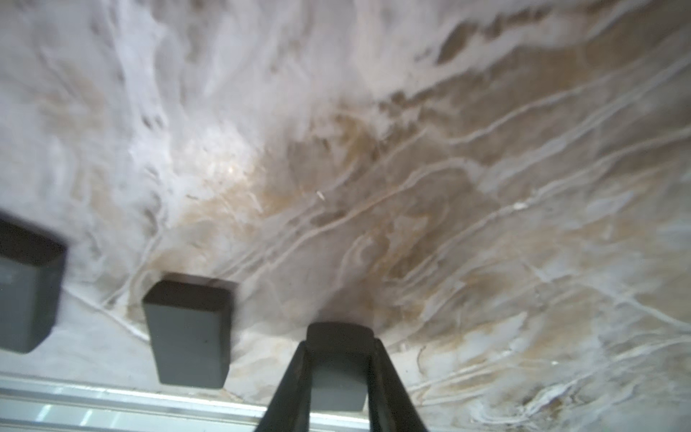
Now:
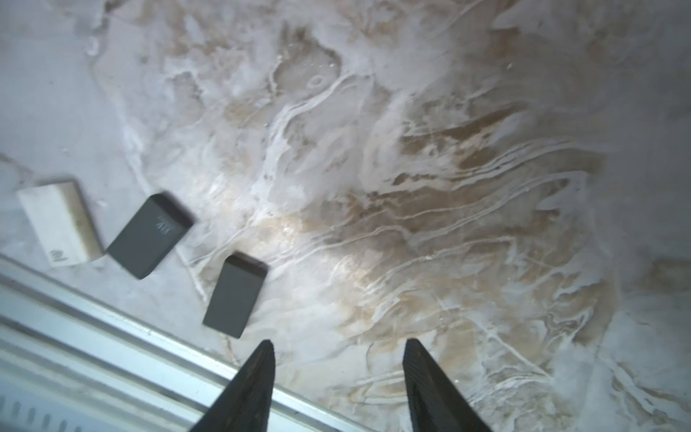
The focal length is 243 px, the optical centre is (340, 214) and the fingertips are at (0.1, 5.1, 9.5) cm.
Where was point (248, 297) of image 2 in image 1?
[209, 341]
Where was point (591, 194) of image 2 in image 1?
out of view
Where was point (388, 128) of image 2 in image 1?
out of view
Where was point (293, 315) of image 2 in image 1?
[294, 336]
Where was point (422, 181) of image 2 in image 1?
[511, 34]
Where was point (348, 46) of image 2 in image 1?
out of view
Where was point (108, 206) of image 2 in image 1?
out of view
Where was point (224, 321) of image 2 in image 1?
[189, 376]
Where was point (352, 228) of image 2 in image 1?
[360, 185]
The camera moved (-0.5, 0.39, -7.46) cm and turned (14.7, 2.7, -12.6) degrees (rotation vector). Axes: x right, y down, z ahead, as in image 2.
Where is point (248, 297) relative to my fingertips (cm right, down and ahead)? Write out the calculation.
Match in image 1: (209, 341)
Lens distortion: small
Corrected for the turn = (209, 341) rotated by (-14.7, -2.7, 12.6) degrees = (130, 397)
Shift in x = 130 - 248 = -118 px
Pixels from centre = 130 - 340 = -210 px
Depth = (focal length * move right - pixels from centre * move ahead) / shift = (243 * (-0.5) - (-210) * (-7.46)) / (-118) = (-121.5 - 1566.6) / (-118) = -1688.1 / (-118) = 14.3 cm
Right of the camera ~ -5.4 cm
Down from the camera ~ 4.5 cm
Offset = (right, down, depth) - fingertips = (-5.4, 4.5, 14.3) - (0.1, 5.1, 9.5) = (-5.5, -0.6, 4.8) cm
Would the fingertips close on that exact spot? no
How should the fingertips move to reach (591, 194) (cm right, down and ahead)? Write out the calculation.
Match in image 1: out of view, so can't triangulate
Depth ~ 13.9 cm
Right of the camera = (x - centre x) * depth / focal length = (591 - 340) * 13.9 / 243 = 14.4 cm
Down from the camera = (y - centre y) * depth / focal length = (194 - 214) * 13.9 / 243 = -1.1 cm
Offset = (right, down, depth) - fingertips = (14.4, -1.1, 13.9) - (0.1, 5.1, 9.5) = (14.3, -6.2, 4.4) cm
Would the fingertips close on that exact spot? no
